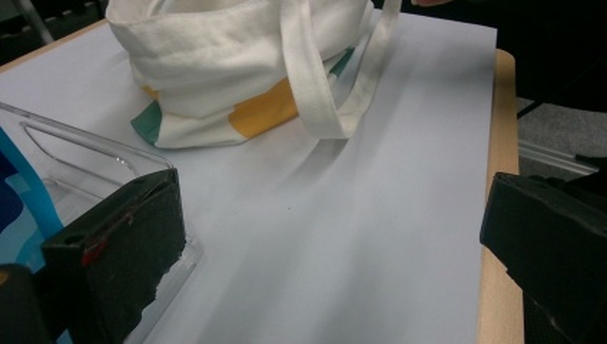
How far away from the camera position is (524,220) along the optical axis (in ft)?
0.25

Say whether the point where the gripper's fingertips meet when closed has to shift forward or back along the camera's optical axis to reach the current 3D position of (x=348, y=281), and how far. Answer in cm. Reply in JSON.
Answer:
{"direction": "forward", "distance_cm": 7.9}

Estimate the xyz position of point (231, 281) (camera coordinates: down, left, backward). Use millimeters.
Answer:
(67, 45, -191)

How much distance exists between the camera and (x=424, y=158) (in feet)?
0.87

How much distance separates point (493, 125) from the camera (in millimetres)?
303

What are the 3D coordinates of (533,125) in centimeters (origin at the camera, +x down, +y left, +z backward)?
(-18.9, -92.5, -124.2)

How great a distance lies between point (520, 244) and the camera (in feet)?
0.25

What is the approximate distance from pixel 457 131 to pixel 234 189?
209 millimetres

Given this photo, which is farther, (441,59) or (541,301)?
(441,59)

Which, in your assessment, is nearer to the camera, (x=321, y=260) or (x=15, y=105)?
(x=321, y=260)

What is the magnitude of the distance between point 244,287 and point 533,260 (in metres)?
0.15

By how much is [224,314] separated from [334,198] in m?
0.11

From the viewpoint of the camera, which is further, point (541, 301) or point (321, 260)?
point (321, 260)

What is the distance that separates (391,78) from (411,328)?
0.26 metres

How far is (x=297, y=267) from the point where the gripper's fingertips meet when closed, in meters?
0.10

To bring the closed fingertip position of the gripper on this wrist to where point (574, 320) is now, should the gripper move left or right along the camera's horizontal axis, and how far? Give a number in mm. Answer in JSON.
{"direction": "right", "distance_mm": 46}

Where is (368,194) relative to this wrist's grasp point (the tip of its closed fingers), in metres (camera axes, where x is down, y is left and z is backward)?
(0.009, -0.040, -0.125)

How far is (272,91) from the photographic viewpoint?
25.9 centimetres

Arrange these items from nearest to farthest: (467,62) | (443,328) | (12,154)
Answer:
1. (12,154)
2. (443,328)
3. (467,62)

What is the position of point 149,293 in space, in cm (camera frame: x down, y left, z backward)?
(2.9, 3.8, -7.5)

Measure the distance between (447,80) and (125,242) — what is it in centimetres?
36.1

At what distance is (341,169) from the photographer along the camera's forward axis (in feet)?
0.83

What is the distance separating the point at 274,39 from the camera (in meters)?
0.22

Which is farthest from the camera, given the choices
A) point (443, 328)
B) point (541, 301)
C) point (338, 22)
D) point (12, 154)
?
point (338, 22)

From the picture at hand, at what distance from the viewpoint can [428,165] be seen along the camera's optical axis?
0.26m

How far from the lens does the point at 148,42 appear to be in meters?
0.18

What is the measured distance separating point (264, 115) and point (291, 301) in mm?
153
